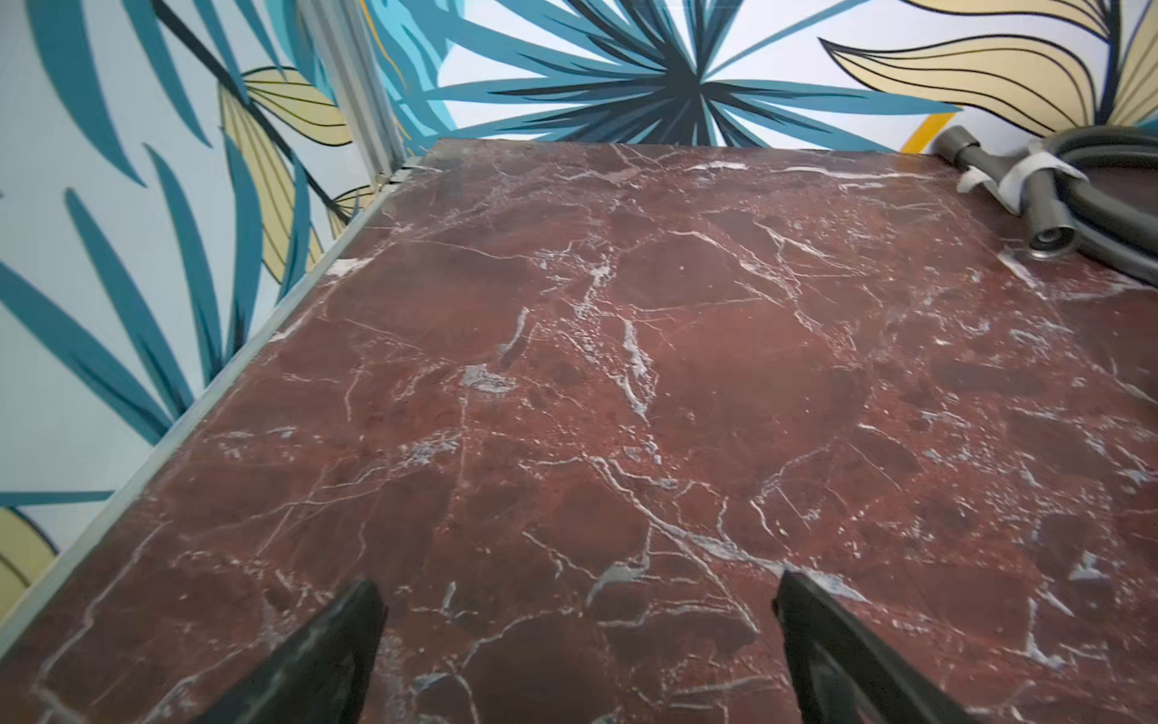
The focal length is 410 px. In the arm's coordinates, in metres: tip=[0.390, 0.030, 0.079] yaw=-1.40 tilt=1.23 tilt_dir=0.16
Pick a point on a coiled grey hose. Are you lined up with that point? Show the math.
Coiled grey hose: pixel (1055, 209)
Where the gripper would land if it went straight down: (576, 651)
Offset right in the image ≈ 0.303 m
Offset up in the image ≈ 0.209 m
Image right, in the arm's axes = (cos(yaw), sin(yaw)) = (cos(-1.40), sin(-1.40)) = (0.170, -0.985)
Image up, in the arm's axes = (-sin(yaw), cos(yaw)) = (0.985, 0.170)
Move = offset right × image right + offset up × image up = 0.303 × (0.170, -0.985) + 0.209 × (0.985, 0.170) = (0.257, -0.263) m
New position = tip + move = (0.390, 0.030) + (0.257, -0.263) = (0.647, -0.233) m
Distance to move = √(0.257² + (-0.263)²) = 0.368 m
Lined up (within 0.02 m)? 0.368 ≥ 0.02, so no
